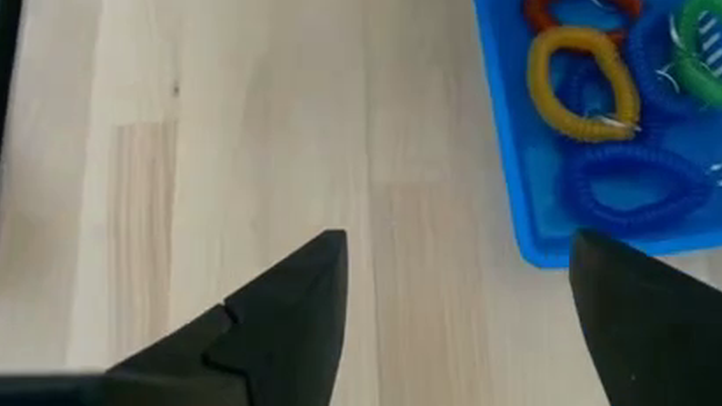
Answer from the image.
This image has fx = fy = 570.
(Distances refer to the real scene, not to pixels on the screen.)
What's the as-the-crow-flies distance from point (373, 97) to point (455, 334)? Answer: 11.4 cm.
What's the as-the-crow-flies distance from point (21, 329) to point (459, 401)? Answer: 20.0 cm.
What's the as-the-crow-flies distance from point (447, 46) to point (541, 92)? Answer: 5.5 cm.
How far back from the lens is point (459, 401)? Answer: 23.5 cm.
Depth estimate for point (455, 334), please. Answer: 24.1 cm.
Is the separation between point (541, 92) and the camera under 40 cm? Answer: Yes.
